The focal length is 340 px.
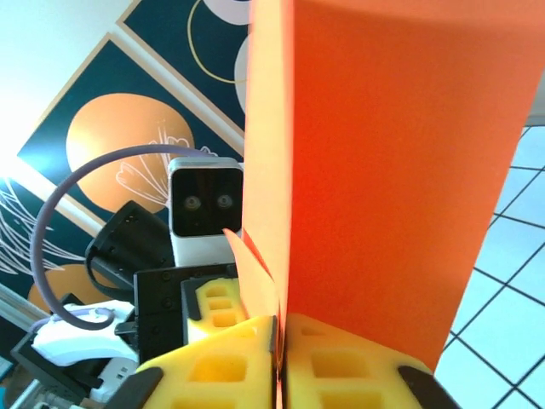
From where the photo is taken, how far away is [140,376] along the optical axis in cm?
6.1

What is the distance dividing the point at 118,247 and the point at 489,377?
44.4cm

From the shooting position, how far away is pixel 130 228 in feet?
0.844

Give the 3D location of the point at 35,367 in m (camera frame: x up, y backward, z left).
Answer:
(-0.197, -0.411, 0.292)

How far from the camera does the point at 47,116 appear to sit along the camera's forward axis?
0.809 m

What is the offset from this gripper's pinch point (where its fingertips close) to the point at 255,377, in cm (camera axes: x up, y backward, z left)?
(0.4, 3.3, 0.5)

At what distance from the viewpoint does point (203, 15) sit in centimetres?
81.5

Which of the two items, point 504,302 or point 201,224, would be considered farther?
point 504,302

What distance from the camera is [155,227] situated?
0.884 feet

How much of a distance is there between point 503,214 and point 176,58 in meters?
0.780

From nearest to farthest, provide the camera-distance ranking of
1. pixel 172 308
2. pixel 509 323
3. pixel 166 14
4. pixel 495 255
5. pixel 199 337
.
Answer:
pixel 199 337, pixel 172 308, pixel 509 323, pixel 495 255, pixel 166 14

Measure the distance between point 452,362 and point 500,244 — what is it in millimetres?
199

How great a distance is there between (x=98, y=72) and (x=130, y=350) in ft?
2.350

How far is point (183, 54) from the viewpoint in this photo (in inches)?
32.66

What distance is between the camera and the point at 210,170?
19.0 centimetres

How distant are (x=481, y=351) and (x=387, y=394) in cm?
47.9

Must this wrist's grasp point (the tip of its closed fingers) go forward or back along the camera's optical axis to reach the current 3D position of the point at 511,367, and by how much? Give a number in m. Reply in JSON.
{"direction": "forward", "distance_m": 0.300}

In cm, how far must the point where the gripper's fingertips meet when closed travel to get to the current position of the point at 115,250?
20.1

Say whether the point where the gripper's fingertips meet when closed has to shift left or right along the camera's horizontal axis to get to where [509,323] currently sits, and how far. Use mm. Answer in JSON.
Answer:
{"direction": "right", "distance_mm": 303}

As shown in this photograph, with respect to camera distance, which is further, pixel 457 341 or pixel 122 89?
pixel 122 89

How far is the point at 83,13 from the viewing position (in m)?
0.773

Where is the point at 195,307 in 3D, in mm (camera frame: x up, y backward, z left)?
(-45, -153, 35)

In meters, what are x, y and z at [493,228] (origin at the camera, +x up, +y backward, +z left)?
(-0.034, -0.549, -0.365)

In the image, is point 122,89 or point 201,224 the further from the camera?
point 122,89

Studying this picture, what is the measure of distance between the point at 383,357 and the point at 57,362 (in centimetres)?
48.9

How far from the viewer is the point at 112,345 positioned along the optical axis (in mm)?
356

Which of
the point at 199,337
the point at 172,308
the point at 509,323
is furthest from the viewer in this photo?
the point at 509,323
